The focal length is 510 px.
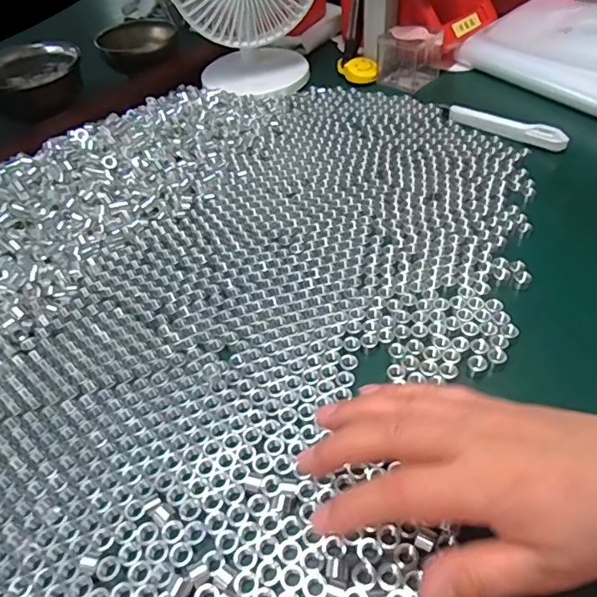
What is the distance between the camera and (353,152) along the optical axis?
1.691 ft

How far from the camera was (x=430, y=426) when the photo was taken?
0.23m

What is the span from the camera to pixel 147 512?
0.926ft

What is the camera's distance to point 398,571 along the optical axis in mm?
251

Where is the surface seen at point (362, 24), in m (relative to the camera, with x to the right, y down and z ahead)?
(0.078, -0.335, 0.628)

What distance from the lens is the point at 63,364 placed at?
14.11 inches

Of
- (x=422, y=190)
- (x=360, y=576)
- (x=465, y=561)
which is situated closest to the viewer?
(x=465, y=561)

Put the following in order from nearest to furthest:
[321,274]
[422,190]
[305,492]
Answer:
[305,492], [321,274], [422,190]

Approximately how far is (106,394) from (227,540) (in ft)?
0.43

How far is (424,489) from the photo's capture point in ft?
0.70

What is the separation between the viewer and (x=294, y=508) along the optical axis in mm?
277

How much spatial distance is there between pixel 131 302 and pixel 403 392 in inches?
9.19

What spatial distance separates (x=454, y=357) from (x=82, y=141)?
0.40 metres

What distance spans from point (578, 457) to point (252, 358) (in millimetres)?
202

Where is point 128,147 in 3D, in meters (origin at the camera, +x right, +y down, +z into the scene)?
(-0.169, -0.151, 0.510)

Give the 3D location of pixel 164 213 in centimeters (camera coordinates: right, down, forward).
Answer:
(-12.2, -7.7, 46.7)

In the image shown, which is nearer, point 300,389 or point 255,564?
point 255,564

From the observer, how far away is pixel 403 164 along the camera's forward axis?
491mm

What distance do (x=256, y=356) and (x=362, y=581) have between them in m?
0.15

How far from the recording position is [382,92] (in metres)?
0.59

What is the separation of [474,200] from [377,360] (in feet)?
0.62

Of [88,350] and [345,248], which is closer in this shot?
[88,350]

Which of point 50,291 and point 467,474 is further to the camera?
point 50,291
